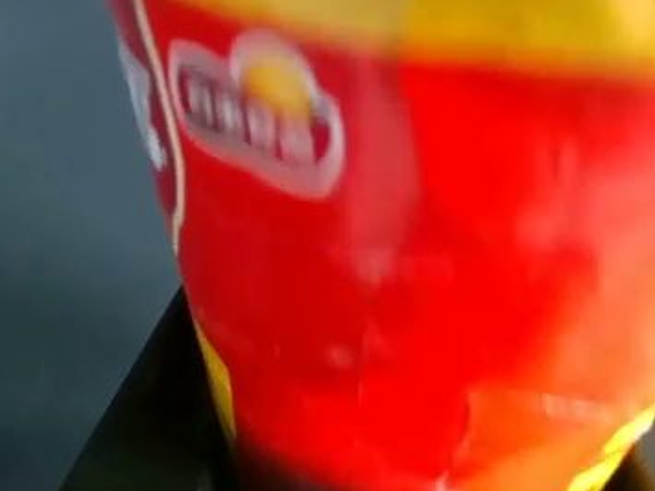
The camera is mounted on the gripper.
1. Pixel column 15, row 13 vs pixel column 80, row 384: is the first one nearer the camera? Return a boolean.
False
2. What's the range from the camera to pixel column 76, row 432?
~16.3 cm
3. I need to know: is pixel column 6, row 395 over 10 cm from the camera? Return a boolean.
True
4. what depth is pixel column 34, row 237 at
~18.0 cm
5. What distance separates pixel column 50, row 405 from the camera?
~16.4 cm
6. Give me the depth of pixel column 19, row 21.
~20.7 cm
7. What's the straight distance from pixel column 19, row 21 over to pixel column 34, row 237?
~7.8 cm
